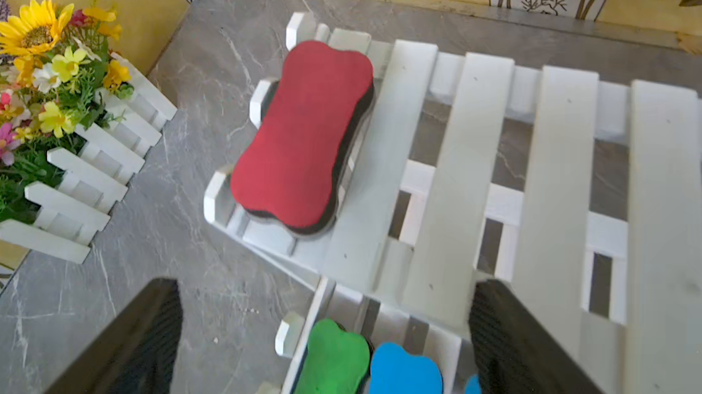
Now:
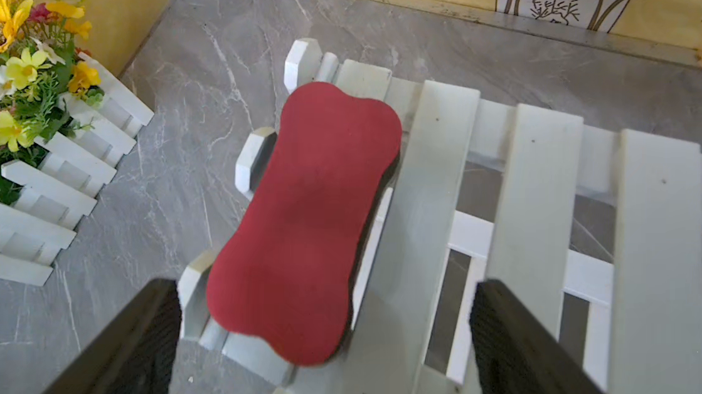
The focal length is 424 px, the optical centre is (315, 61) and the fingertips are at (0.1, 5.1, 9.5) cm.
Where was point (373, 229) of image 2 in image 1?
[355, 142]
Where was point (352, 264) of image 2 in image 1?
[334, 161]
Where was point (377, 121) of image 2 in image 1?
[356, 66]
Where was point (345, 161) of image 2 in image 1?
[331, 95]
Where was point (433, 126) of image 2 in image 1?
[400, 72]
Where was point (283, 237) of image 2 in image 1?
[285, 147]
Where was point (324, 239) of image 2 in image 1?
[315, 147]
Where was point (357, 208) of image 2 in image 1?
[339, 124]
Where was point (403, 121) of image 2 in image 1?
[375, 68]
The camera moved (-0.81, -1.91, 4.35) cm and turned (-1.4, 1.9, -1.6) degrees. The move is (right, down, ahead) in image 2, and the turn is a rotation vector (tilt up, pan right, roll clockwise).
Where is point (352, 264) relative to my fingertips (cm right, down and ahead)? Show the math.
In image 1: (334, 161)
Lens distortion: small
Without the rotation = (334, 161) rotated by (1.4, -1.9, 1.6) degrees = (317, 150)
Shift in y = 150 - 264 = -114 px
Pixels from centre = 150 - 61 = 89 px
Depth = (focal length * move down - pixels from centre * move ahead) / shift = (424 * (-1.91) - 89 * 4.35) / (-114) = (-809.84 - 387.15) / (-114) = -1196.99 / (-114) = 10.5 cm
Right of the camera ~ 0.9 cm
Down from the camera ~ 4.7 cm
Offset = (right, down, depth) - fingertips = (0.9, 4.7, 10.5) - (0.1, 5.1, 9.5) = (0.8, -0.4, 1.0) cm
Is that point where the fingertips would close? maybe
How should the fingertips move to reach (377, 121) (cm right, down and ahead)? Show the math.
In image 1: (356, 66)
Lens distortion: small
Without the rotation = (356, 66) rotated by (1.4, -1.9, 1.6) degrees = (342, 57)
Shift in y = 57 - 121 = -64 px
Pixels from centre = 57 - 61 = -4 px
Depth = (focal length * move down - pixels from centre * move ahead) / shift = (424 * (-1.91) - (-4) * 4.35) / (-64) = (-809.84 - (-17.4)) / (-64) = -792.44 / (-64) = 12.4 cm
Right of the camera = (x - centre x) * depth / focal length = (377 - 315) * 12.4 / 424 = 1.8 cm
Down from the camera = (y - centre y) * depth / focal length = (121 - 61) * 12.4 / 424 = 1.8 cm
Offset = (right, down, depth) - fingertips = (1.8, 1.8, 12.4) - (0.1, 5.1, 9.5) = (1.7, -3.3, 2.9) cm
Is that point where the fingertips would close? no
